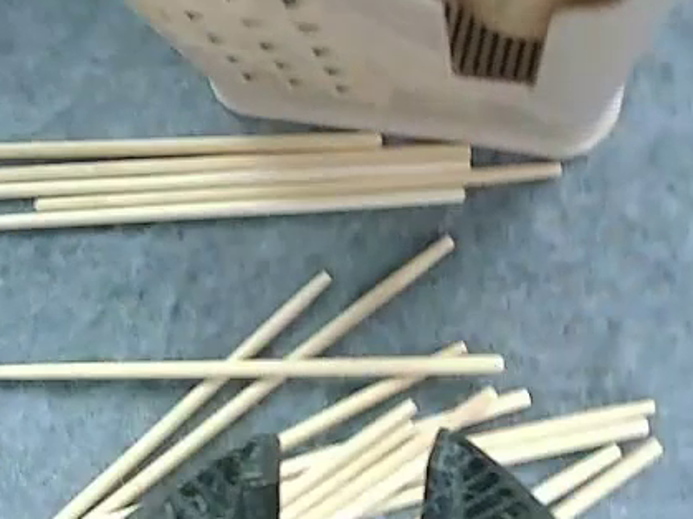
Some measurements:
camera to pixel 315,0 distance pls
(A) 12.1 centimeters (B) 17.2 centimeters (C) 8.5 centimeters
(B) 17.2 centimeters
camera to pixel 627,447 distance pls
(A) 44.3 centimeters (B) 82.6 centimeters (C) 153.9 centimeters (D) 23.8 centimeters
(D) 23.8 centimeters
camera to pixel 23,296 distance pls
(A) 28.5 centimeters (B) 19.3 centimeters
(A) 28.5 centimeters
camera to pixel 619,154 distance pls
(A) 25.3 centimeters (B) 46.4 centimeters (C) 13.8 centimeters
(A) 25.3 centimeters
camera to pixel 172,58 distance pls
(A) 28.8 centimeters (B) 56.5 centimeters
(A) 28.8 centimeters
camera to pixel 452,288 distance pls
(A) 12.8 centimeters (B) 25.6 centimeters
(B) 25.6 centimeters
